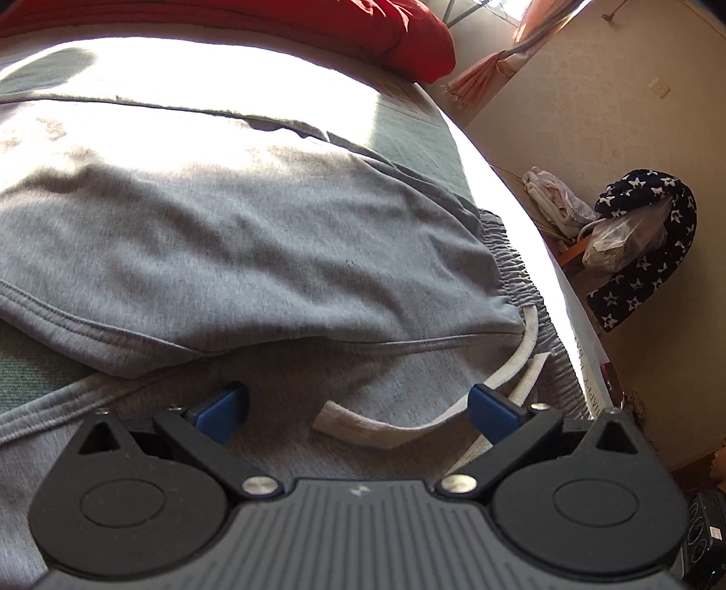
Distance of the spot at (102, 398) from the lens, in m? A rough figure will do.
0.11 m.
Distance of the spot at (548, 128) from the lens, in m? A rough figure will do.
1.31 m.
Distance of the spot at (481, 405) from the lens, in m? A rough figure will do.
0.12 m.
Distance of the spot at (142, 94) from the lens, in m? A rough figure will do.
0.21 m.
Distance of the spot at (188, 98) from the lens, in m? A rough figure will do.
0.24 m.
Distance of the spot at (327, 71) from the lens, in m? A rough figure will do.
0.46 m.
